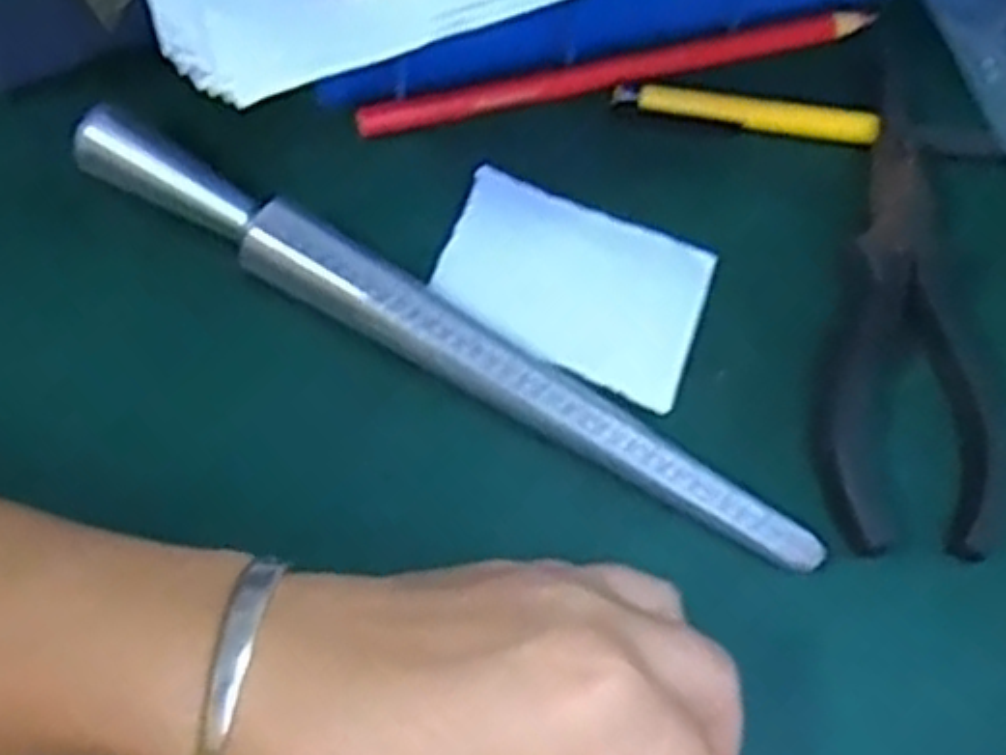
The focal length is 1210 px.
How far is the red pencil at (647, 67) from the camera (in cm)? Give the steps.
Edge pixels: (357, 123), (872, 21)
Physical span parallel to the image plane ≈ 16.5 cm
Span in the image = √((872 - 357)² + (123 - 21)²) = 525 px
Depth = focal length × physical span / span in the image = 1210 × 16.5 / 525 = 38.0 cm
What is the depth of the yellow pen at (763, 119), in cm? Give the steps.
Edge pixels: (612, 95), (881, 131)
Physical span parallel to the image plane ≈ 8.4 cm
Span in the image = √((881 - 612)² + (131 - 95)²) = 271 px
Depth = focal length × physical span / span in the image = 1210 × 8.4 / 271 = 37.5 cm
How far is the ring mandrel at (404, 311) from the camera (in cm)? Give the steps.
Edge pixels: (77, 123), (820, 563)
Physical span parallel to the image plane ≈ 24.6 cm
Span in the image = √((820 - 77)² + (563 - 123)²) = 864 px
Depth = focal length × physical span / span in the image = 1210 × 24.6 / 864 = 34.5 cm
